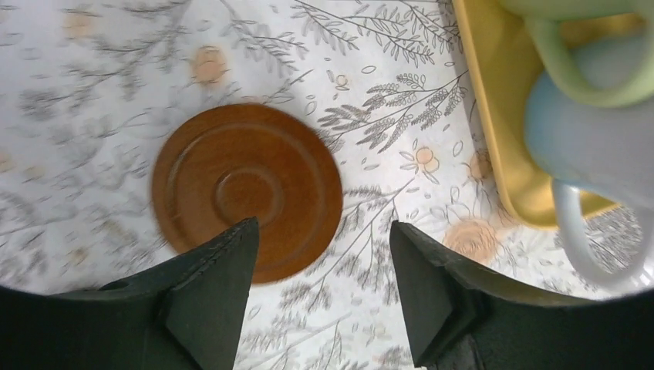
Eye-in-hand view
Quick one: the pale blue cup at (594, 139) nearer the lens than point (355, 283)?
Yes.
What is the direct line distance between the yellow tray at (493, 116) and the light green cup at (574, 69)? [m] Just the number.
0.048
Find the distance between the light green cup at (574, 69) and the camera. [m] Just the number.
0.154
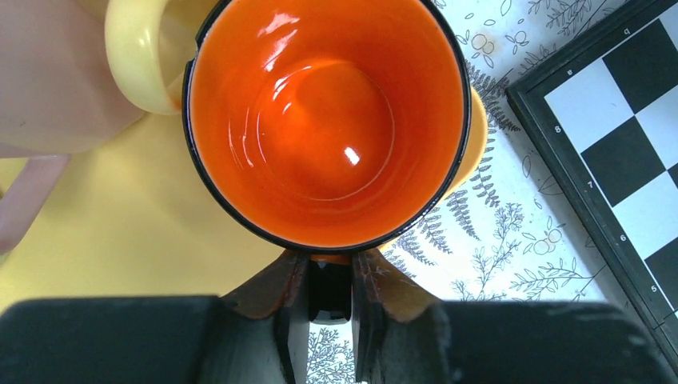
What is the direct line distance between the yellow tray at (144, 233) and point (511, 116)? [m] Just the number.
0.215
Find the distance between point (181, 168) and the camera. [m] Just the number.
0.184
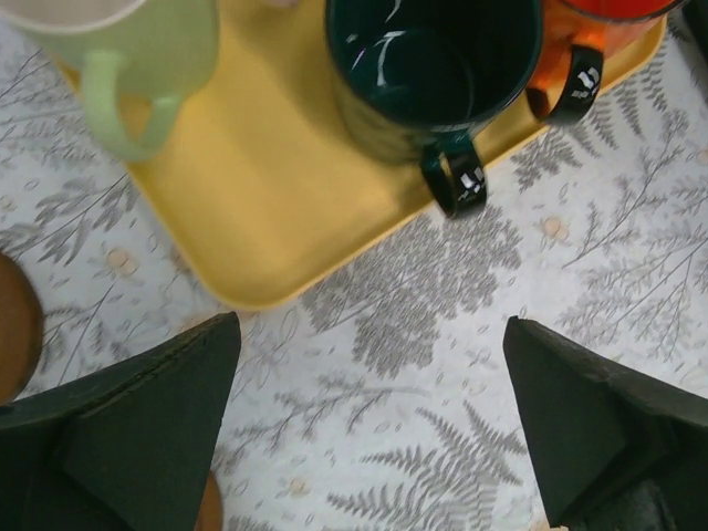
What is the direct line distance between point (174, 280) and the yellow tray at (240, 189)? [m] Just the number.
0.063
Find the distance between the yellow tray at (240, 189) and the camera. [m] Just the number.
0.272
